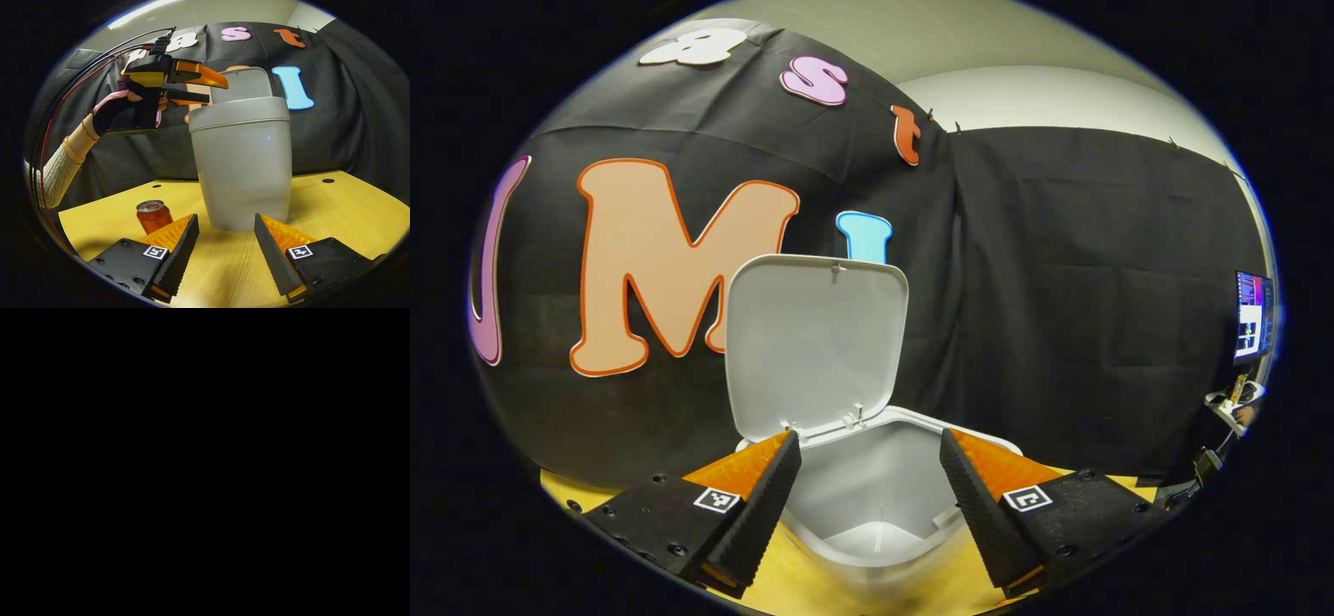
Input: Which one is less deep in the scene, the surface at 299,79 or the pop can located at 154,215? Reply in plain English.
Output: The surface at 299,79 and the pop can located at 154,215 differ in depth, and the closer of them is the pop can located at 154,215.
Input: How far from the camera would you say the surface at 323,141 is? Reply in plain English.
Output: The estimated depth of the surface at 323,141 from the camera is 45.6 centimeters.
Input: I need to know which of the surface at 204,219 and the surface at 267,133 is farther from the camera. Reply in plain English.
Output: In this photo, of the surface at 204,219 and the surface at 267,133, the more distant one is the surface at 204,219.
